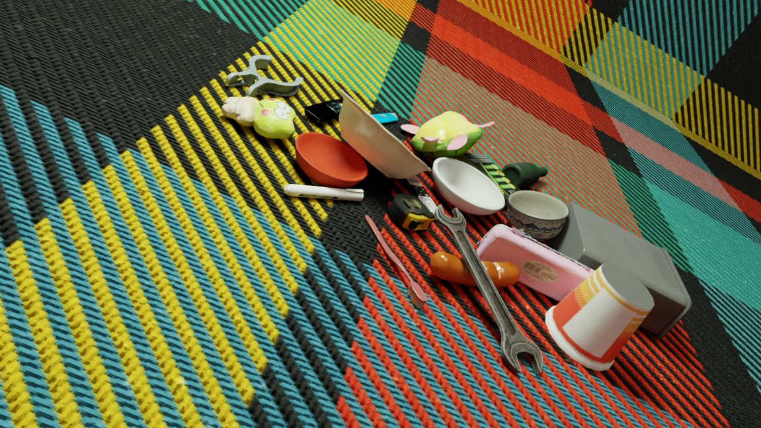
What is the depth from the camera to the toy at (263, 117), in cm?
95.5
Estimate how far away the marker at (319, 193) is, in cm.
89.6
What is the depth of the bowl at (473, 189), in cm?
111.1
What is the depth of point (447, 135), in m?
1.170
